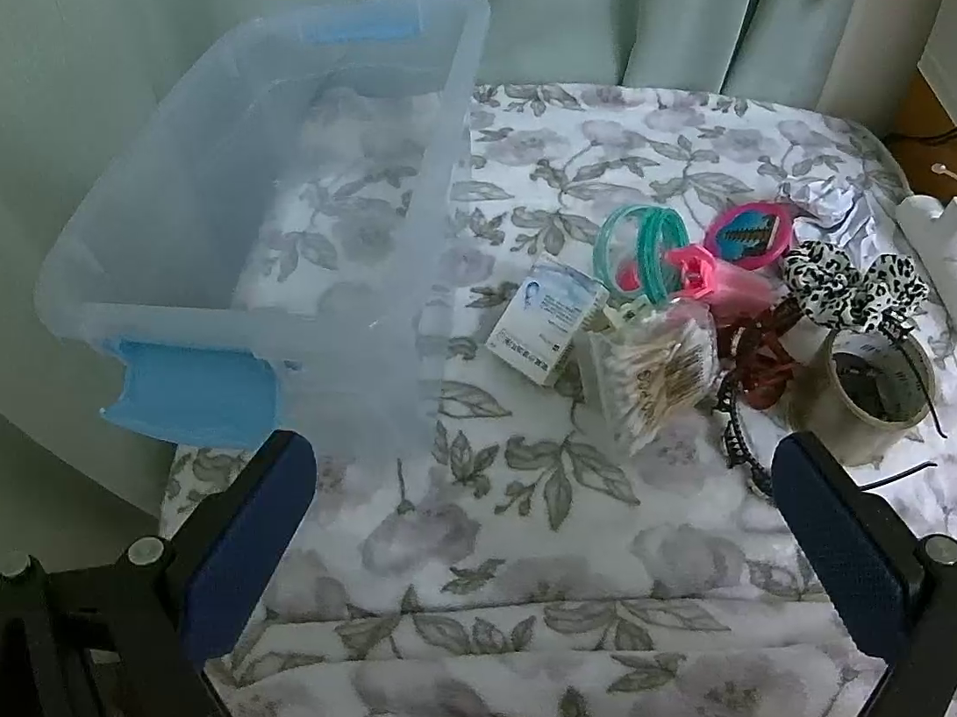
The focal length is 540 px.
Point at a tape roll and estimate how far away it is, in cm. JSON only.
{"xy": [877, 379], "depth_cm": 30.8}
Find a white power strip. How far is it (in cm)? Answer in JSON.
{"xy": [956, 257], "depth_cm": 36.3}
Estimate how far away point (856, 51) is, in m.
0.48
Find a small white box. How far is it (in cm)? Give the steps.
Position in the image: (544, 323)
Endpoints: (511, 366), (575, 270)
Span in the image = √((575 − 511)² + (366 − 270)²) = 115 px
Physical span ≈ 6.8 cm
Distance from the camera = focal length × physical span / span in the image = 540 × 6.8 / 115 = 31.9 cm
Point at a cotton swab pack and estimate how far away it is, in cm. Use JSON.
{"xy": [649, 371], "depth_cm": 27.3}
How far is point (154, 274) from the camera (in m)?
0.26
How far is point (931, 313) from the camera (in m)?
0.36
